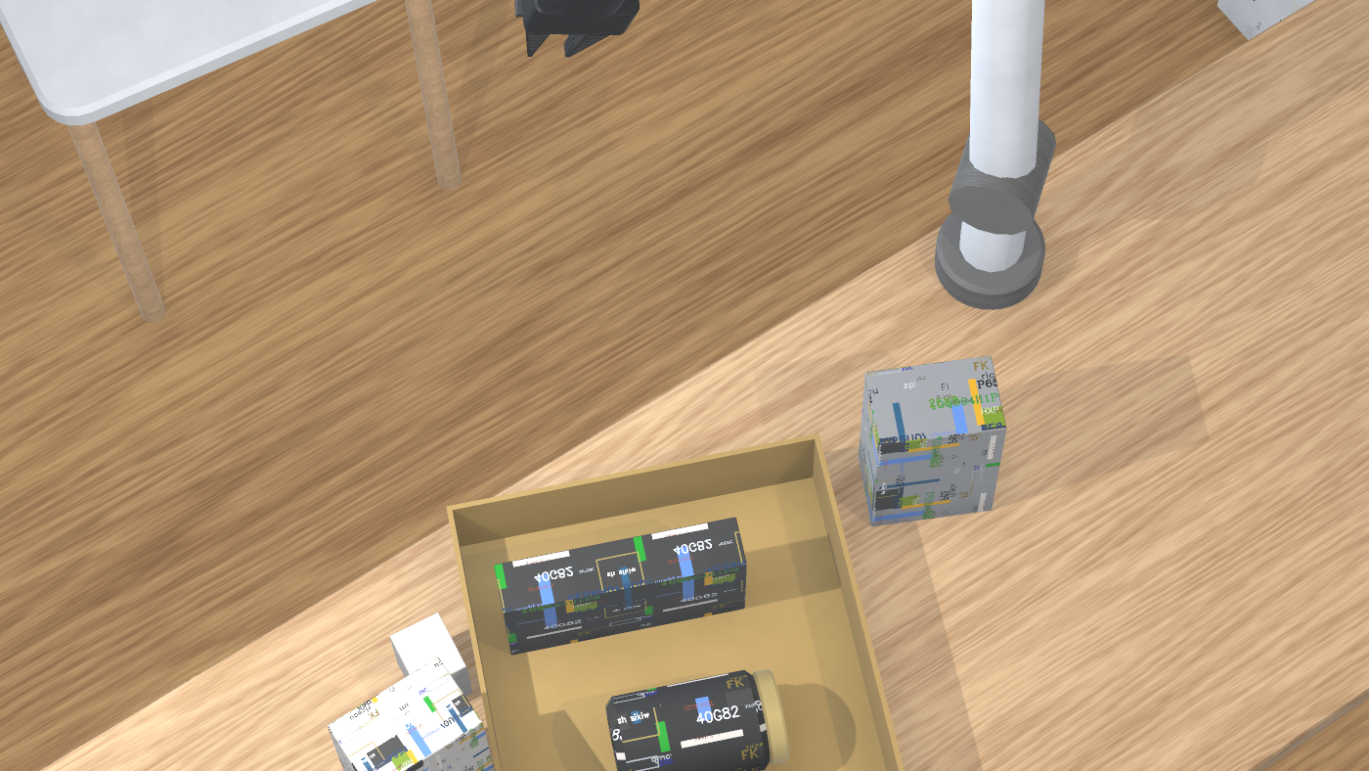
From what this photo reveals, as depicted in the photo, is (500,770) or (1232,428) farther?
(1232,428)

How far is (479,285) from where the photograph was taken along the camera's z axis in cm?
338.6

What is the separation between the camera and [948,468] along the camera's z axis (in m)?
2.27

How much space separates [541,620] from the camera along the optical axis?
7.368 feet

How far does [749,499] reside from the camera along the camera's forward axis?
7.756ft

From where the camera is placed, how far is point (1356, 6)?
2.57 m

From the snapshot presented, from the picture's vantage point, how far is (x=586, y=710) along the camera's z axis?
228.5 cm

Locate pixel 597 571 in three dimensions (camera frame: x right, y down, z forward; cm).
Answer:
(-6.6, 14.2, 222.4)

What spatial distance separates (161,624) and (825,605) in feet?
3.68

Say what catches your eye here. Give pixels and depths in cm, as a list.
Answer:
- box (622,585): 222.0 cm

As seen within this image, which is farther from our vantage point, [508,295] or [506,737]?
[508,295]

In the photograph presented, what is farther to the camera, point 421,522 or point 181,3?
point 421,522

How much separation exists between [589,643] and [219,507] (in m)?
1.05

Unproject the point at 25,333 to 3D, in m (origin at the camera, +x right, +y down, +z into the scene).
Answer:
(-0.762, -0.061, 3.369)

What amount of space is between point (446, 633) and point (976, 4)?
63.1cm

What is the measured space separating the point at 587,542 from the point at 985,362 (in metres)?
0.36

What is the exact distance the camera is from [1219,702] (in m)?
2.28

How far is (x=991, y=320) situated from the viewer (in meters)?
2.44
